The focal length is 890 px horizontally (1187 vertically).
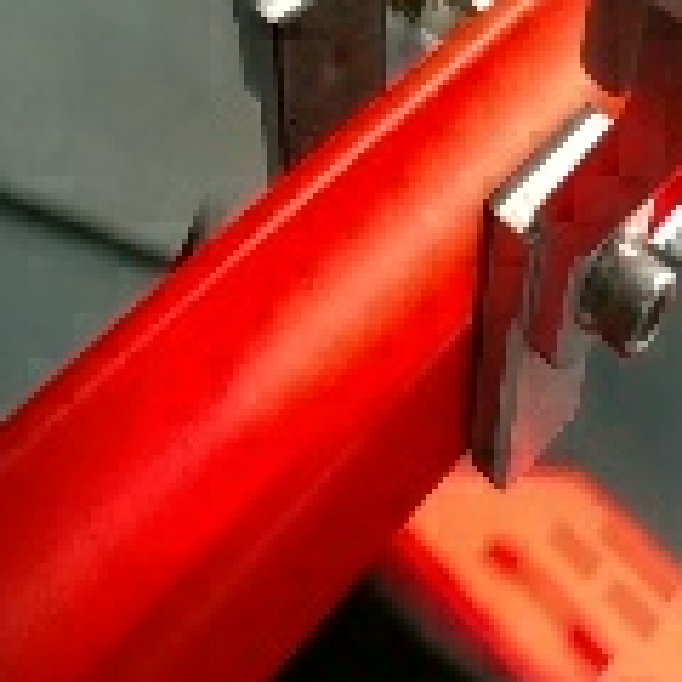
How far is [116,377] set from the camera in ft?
0.344

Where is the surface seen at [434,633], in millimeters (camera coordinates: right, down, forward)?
(17, 40, 157)

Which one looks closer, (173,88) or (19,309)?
(19,309)

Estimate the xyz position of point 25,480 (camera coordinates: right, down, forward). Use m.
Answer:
(-0.035, 0.012, 0.098)

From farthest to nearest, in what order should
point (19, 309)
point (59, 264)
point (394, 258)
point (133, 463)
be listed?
point (59, 264), point (19, 309), point (394, 258), point (133, 463)

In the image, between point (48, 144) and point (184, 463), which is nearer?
point (184, 463)

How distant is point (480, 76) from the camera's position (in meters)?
0.141

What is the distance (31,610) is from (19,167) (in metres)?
0.301

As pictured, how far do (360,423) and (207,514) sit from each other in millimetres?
23

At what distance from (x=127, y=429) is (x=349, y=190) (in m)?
0.041

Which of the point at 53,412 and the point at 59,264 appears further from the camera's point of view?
the point at 59,264

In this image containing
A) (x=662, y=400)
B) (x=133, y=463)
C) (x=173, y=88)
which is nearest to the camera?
(x=133, y=463)

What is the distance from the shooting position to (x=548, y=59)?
146 mm

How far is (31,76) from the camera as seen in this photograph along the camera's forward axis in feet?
1.259

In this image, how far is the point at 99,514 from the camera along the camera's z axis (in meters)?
0.099

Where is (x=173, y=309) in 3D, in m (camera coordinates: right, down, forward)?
(-0.020, -0.003, 0.110)

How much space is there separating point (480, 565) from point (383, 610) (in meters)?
0.076

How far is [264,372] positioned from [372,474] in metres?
0.019

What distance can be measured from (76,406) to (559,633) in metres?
0.161

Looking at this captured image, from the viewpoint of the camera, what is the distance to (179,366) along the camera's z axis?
107 millimetres

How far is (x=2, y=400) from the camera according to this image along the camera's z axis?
0.257m

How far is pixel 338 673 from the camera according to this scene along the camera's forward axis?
16.5cm

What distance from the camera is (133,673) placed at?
3.81 inches
